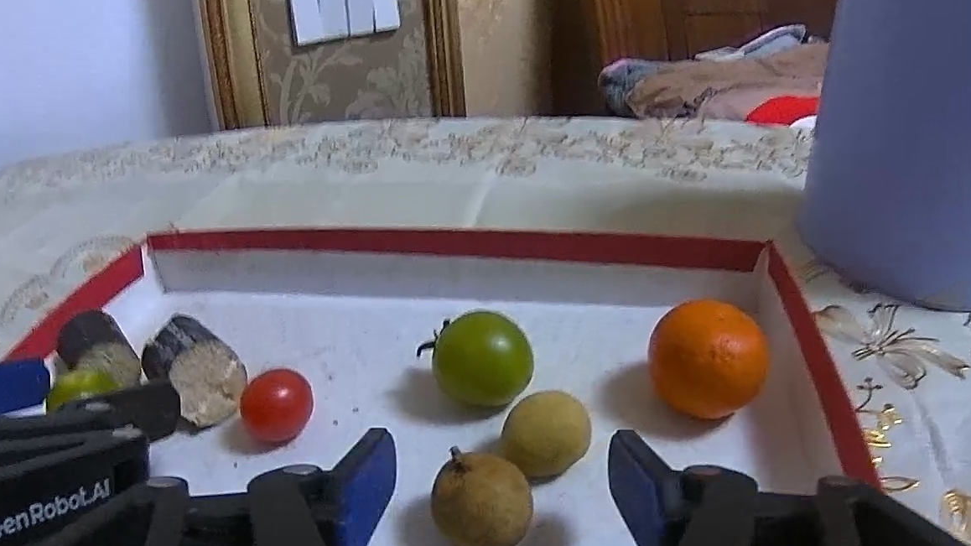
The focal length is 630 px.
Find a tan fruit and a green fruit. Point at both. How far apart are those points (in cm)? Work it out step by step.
Tan fruit: pixel (479, 493), depth ≈ 16.5 cm
Green fruit: pixel (484, 357), depth ≈ 21.3 cm
Offset in the image plane ≈ 3.2 cm
Depth offset = 21.3 − 16.5 = 4.8 cm
Total distance = √(offset in the image plane² + depth offset²) = √(3.2² + 4.8²) = 5.8 cm
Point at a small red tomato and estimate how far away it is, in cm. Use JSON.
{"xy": [278, 399], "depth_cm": 20.8}
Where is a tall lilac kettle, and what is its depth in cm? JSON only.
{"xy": [936, 153], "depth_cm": 24.6}
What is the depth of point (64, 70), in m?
0.735
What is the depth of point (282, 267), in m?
0.297
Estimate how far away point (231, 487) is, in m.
0.196
